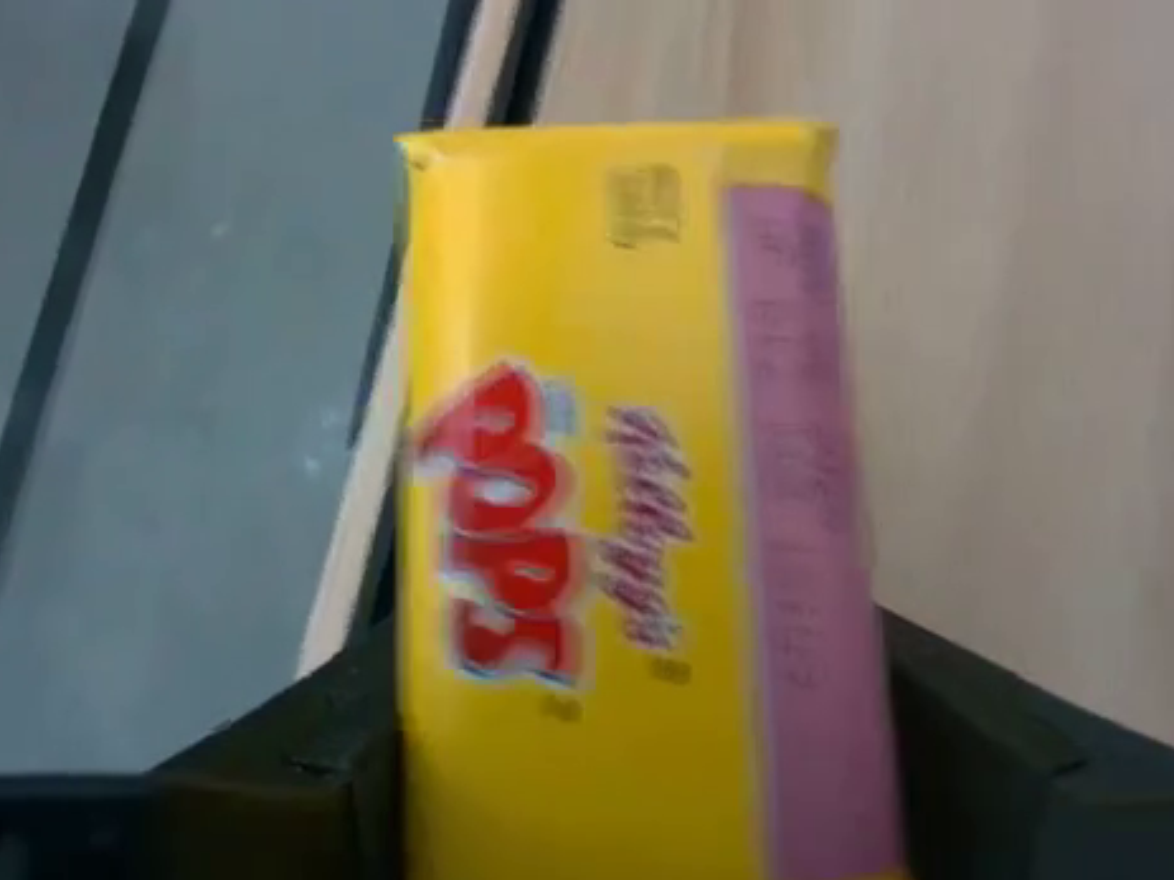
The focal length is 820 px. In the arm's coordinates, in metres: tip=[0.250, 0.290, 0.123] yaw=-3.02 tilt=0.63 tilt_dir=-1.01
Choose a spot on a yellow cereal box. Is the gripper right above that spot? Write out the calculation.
Yellow cereal box: at (604, 508)
Spot straight below the gripper: (638, 607)
Gap right in the image: about 0.006 m, after correcting for the viewing angle (in raw pixels, the point is left of the landing spot)
Gap up in the image: about 0.007 m
Image right, in the arm's axes = (cos(yaw), sin(yaw)) = (cos(-3.02), sin(-3.02)) = (-0.993, -0.121)
Image up, in the arm's axes = (-sin(yaw), cos(yaw)) = (0.121, -0.993)
Move = gap right * image right + gap up * image up = 0.006 * (-0.993, -0.121) + 0.007 * (0.121, -0.993) = (-0.005, -0.008) m
New position = tip + move = (0.250, 0.290) + (-0.005, -0.008) = (0.245, 0.282) m
Distance to move = sqrt((-0.005)^2 + (-0.008)^2) = 0.009 m
Lined up (within 0.02 m)? 0.009 < 0.02, so yes
